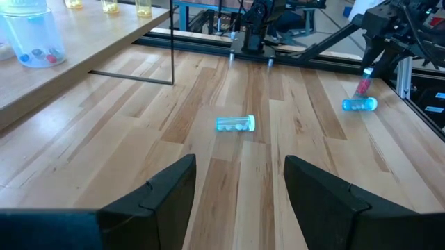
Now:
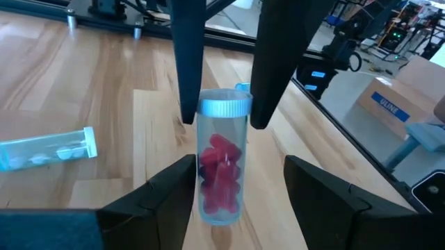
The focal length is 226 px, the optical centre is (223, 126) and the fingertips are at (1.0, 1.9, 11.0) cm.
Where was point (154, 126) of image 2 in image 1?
[282, 121]
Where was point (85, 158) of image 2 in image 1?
[247, 131]
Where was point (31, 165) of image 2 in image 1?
[225, 130]
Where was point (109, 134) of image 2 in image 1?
[257, 121]
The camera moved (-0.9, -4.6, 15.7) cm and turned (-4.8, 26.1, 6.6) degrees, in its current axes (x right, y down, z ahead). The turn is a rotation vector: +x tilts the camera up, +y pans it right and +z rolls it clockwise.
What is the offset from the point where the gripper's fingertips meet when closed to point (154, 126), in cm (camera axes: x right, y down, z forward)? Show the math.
Same point in image 1: (282, 121)
Lens distortion: small
Without the rotation = (282, 121) rotated by (4.8, -26.1, -6.6) degrees = (175, 101)
Parallax in y = 101 - 126 = -25 px
Pixels from centre = 101 - 126 = -25 px
Depth = (focal length · move down - pixels from centre · move ahead) / parallax = (226 · (-4.6) - (-25) · 15.7) / (-25) = (-1039.6 - (-392.5)) / (-25) = -647.1 / (-25) = 25.9 cm
Right of the camera = (x - centre x) · depth / focal length = (154 - 223) · 25.9 / 226 = -7.9 cm
Down from the camera = (y - centre y) · depth / focal length = (126 - 126) · 25.9 / 226 = 0.0 cm
Offset = (right, down, depth) - fingertips = (-7.9, 0.0, 25.9) - (1.0, 1.9, 11.0) = (-8.9, -1.9, 14.9) cm
Between the fingers? no
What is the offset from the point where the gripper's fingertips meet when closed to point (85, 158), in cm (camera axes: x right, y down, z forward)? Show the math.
Same point in image 1: (247, 131)
Lens distortion: small
Without the rotation = (247, 131) rotated by (4.8, -26.1, -6.6) degrees = (140, 115)
Parallax in x = 140 - 85 = 55 px
Pixels from centre = 140 - 223 = -83 px
Depth = (focal length · move right - pixels from centre · move ahead) / parallax = (226 · (-0.9) - (-83) · 15.7) / 55 = (-203.4 - (-1303.1)) / 55 = 1099.7 / 55 = 20.0 cm
Right of the camera ≈ -12.4 cm
Down from the camera ≈ 2.9 cm
Offset = (right, down, depth) - fingertips = (-12.4, 2.9, 20.0) - (1.0, 1.9, 11.0) = (-13.4, 1.0, 9.0) cm
Between the fingers? no
